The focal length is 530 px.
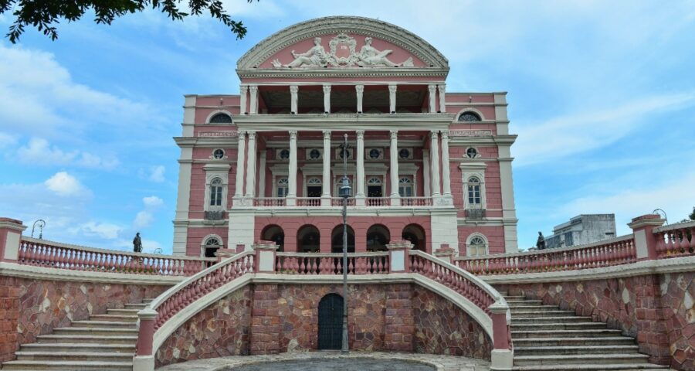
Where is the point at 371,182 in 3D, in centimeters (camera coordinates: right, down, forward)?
(142, -16, 3191)

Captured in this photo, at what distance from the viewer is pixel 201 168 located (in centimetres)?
3189

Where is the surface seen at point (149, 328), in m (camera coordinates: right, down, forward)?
(-4.38, 3.15, 11.68)

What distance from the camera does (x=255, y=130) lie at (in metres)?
29.3

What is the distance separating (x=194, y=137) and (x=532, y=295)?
23.2 metres

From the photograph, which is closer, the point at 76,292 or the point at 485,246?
the point at 76,292

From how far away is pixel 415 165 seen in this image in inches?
1261

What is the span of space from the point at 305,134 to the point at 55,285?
18939 millimetres

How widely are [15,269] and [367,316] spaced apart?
357 inches

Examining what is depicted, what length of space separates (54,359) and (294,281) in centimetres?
635

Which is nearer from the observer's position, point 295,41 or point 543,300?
point 543,300

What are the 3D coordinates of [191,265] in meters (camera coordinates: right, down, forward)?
(-5.12, 2.61, 17.30)

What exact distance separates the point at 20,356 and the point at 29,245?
8.38ft

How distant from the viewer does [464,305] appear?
44.2ft

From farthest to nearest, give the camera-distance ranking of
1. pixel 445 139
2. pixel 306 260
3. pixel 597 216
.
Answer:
pixel 597 216 > pixel 445 139 > pixel 306 260

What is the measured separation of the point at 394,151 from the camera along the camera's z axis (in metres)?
29.3

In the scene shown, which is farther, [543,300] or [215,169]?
[215,169]

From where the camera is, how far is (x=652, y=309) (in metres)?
10.9

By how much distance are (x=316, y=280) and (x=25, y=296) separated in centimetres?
746

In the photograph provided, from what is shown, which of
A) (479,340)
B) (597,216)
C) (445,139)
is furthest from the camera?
(597,216)

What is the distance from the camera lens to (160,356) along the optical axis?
12.3 m

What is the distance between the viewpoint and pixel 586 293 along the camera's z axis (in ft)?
43.4

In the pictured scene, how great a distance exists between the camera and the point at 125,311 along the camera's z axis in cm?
1471
